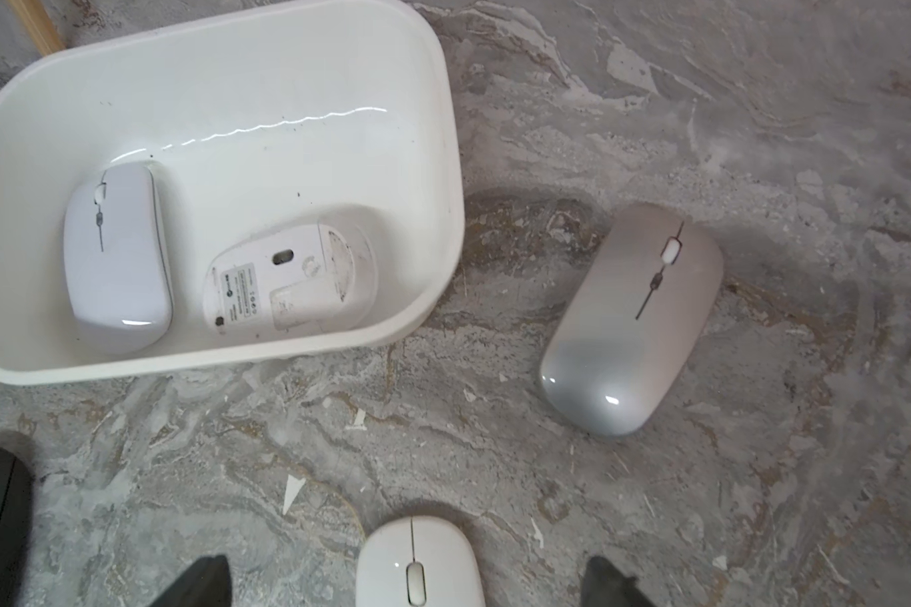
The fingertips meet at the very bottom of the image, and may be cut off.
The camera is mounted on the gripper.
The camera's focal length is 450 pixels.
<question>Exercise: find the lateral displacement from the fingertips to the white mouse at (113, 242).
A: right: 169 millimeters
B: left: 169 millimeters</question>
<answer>B</answer>
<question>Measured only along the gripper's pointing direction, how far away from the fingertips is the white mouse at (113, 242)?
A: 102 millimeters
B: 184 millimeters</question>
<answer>B</answer>
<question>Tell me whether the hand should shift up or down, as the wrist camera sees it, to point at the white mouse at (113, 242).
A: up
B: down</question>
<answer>A</answer>
